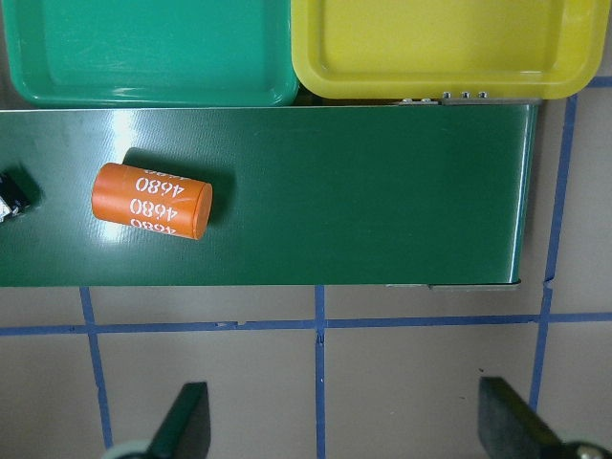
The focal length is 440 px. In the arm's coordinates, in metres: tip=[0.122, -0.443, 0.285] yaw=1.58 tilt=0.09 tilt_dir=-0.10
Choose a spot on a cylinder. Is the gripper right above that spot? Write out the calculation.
Cylinder: pixel (156, 201)
Going straight down, the gripper lands at: (324, 245)
Gap right in the image ≈ -0.131 m
Gap up in the image ≈ 0.045 m
Image right, in the arm's axes = (cos(yaw), sin(yaw)) = (cos(1.58), sin(1.58)) = (-0.009, 1.000)
Image up, in the arm's axes = (-sin(yaw), cos(yaw)) = (-1.000, -0.009)
Move = gap right × image right + gap up × image up = -0.131 × (-0.009, 1.000) + 0.045 × (-1.000, -0.009) = (-0.044, -0.131) m
Target = tip + move = (0.122, -0.443) + (-0.044, -0.131) = (0.078, -0.574) m
Length of the move = √((-0.044)² + (-0.131)²) = 0.138 m
Lined up (within 0.02 m)? 0.138 ≥ 0.02, so no
